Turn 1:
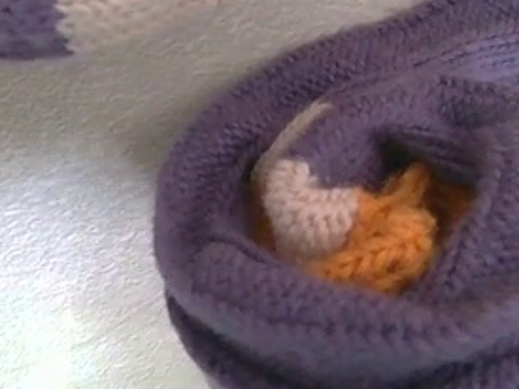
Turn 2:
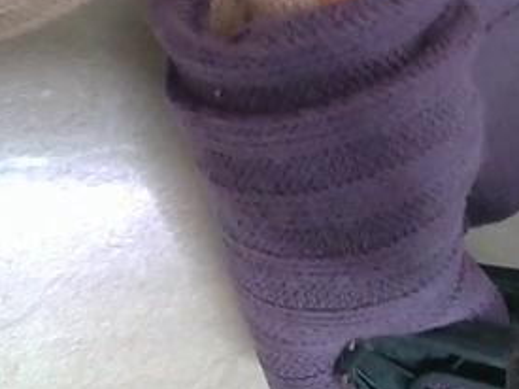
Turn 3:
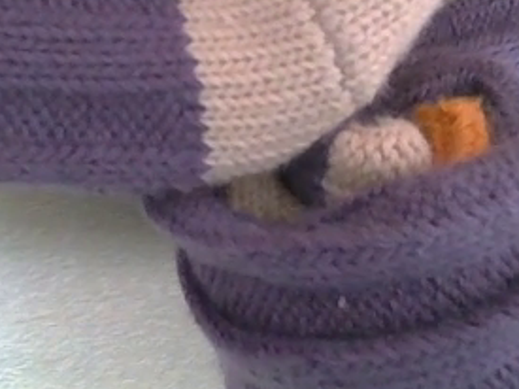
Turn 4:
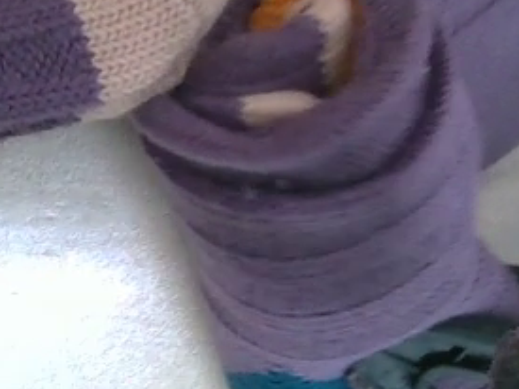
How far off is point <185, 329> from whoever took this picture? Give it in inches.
5.8 inches

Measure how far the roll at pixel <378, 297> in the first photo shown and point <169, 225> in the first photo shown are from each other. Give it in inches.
0.9 inches

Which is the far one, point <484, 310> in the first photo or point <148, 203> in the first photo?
Point <148, 203> in the first photo

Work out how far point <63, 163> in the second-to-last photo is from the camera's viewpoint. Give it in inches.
2.6 inches

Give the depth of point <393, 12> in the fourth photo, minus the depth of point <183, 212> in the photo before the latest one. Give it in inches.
1.2 inches

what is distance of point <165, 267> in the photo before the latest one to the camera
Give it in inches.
4.2 inches

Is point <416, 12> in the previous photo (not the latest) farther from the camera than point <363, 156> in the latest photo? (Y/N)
N

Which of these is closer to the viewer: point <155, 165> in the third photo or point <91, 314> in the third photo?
Point <155, 165> in the third photo

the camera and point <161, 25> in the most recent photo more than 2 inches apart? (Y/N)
Y

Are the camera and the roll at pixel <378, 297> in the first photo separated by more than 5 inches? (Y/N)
N

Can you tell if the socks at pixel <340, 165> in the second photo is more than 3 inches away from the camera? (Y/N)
Y

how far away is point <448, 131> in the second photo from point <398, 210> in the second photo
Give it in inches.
0.5 inches

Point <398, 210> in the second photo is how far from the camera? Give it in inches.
4.4 inches

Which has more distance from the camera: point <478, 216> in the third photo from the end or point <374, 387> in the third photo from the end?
Point <478, 216> in the third photo from the end

